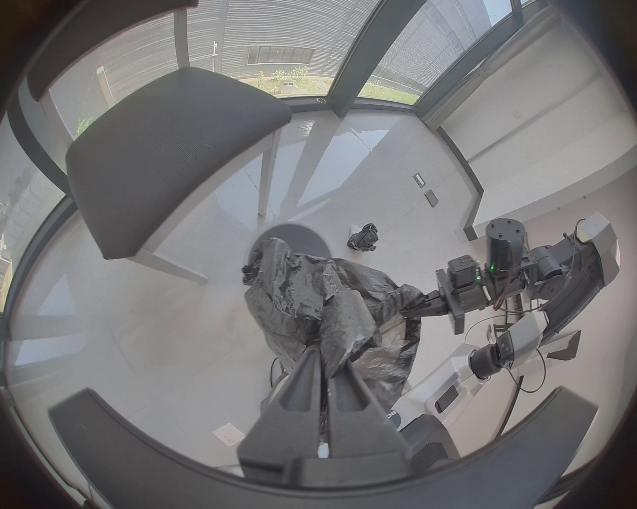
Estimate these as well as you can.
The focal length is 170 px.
distance camera the spot at (209, 345)
Use metres. roughly 0.474 metres
Estimate how far from the lens the spot at (325, 185) is. Use metres. roughly 0.789 metres
Tell me the distance between the spot at (209, 345) and the spot at (180, 259). Use metres. roughly 0.313 metres
Looking at this photo, what's the depth of the spot at (214, 136)? Use metres. roughly 0.187 metres
what depth is the spot at (180, 259) at
Use metres. roughly 0.501 metres
what is distance of the spot at (450, 367) to the camera
Use metres. roughly 0.320 metres
Tell me which of the spot at (287, 144) and the spot at (415, 153) is more distant from the lens. the spot at (415, 153)
Measure the spot at (325, 185) to the spot at (287, 144), straight line. Use metres. roughly 0.294 metres
